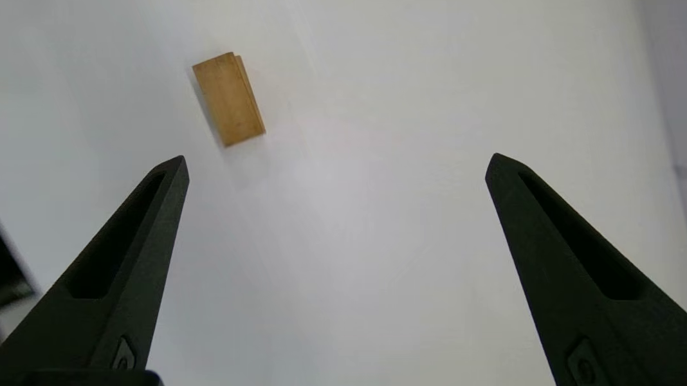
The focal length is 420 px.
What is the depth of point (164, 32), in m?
0.336
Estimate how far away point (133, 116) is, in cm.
33.9
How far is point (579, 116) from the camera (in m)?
0.410
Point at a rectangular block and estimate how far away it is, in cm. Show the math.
Location: (220, 73)
Opposite edges: (214, 58), (244, 139)
Size in the image = √((244 − 214)² + (139 − 58)²) = 86 px
Physical size ≈ 6.3 cm
Distance from the camera = focal length × physical size / size in the image = 420 × 6.3 / 86 = 30.8 cm
